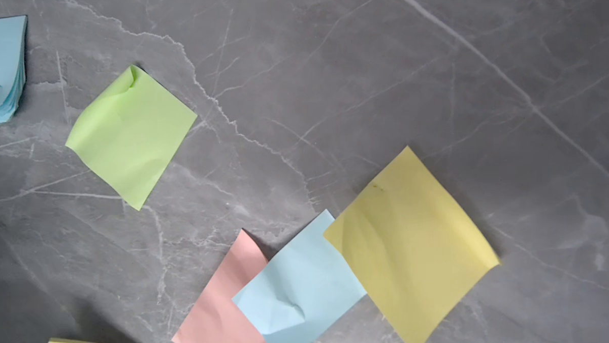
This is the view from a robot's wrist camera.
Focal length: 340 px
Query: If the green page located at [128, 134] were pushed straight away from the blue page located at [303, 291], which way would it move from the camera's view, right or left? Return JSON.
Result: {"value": "left"}
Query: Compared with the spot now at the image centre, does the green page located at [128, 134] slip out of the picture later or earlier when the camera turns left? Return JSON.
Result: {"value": "later"}
